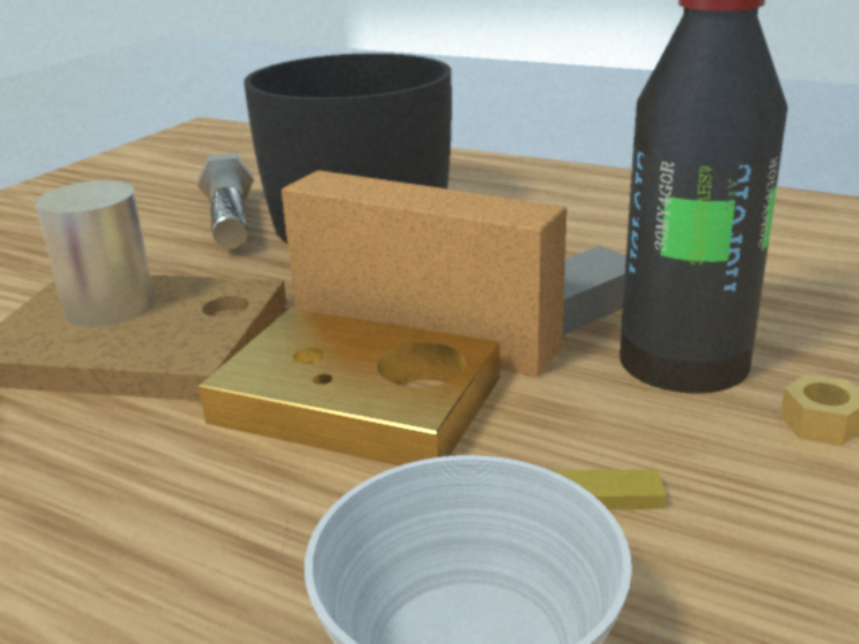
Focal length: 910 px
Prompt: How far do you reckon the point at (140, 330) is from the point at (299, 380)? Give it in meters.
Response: about 0.10 meters

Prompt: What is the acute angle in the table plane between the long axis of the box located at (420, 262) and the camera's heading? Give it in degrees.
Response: about 60°

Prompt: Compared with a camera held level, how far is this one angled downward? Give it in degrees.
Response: about 27°

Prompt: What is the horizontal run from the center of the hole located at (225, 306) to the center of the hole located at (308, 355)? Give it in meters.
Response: about 0.08 meters

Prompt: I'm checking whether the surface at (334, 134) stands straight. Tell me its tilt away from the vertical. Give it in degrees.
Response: about 2°

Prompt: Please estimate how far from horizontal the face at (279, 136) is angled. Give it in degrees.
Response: about 88°

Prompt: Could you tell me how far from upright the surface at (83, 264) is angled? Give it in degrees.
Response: about 0°

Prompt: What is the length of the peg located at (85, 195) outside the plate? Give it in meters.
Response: about 0.06 meters

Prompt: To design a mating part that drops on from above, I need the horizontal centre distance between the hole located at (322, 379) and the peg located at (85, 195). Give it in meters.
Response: about 0.14 meters

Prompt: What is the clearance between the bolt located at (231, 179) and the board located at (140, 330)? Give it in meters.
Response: about 0.05 meters

